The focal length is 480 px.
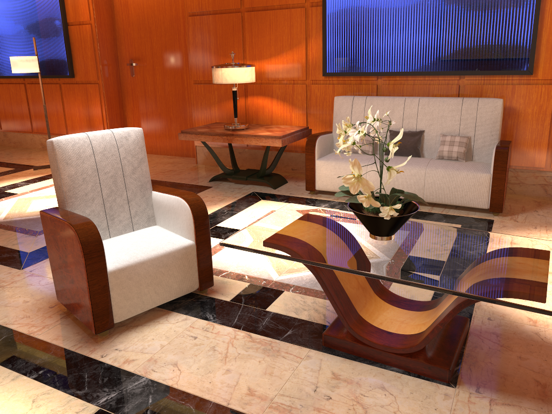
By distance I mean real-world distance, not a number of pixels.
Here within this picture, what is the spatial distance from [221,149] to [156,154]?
144cm

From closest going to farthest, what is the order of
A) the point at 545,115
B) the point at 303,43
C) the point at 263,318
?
the point at 263,318 → the point at 545,115 → the point at 303,43

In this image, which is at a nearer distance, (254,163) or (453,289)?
(453,289)

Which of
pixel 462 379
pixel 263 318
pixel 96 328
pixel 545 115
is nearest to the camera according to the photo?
pixel 462 379

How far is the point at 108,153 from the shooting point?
2.73 meters

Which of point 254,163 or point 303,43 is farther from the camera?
point 254,163

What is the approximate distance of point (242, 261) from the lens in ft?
10.8

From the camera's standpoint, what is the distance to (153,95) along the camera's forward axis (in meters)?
6.80

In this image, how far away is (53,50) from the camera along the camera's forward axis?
6900 millimetres

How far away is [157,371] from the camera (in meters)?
2.15

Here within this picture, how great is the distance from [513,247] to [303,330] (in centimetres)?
108

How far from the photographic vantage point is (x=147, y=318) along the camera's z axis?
2597 mm

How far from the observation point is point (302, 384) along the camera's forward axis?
2040mm

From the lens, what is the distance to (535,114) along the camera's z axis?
4.34 meters

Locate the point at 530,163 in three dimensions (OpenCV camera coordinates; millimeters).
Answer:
(2374, -232, 4461)

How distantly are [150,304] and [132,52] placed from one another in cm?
510

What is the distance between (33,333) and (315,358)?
147 centimetres

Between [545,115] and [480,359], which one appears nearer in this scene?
[480,359]

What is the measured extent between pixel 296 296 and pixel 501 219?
84.4 inches

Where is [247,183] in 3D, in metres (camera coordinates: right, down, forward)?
(-0.32, -0.05, 5.32)

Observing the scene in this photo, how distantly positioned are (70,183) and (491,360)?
7.52 ft

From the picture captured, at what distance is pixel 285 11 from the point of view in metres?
5.19

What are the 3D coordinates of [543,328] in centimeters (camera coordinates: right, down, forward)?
(134, 71, 240)
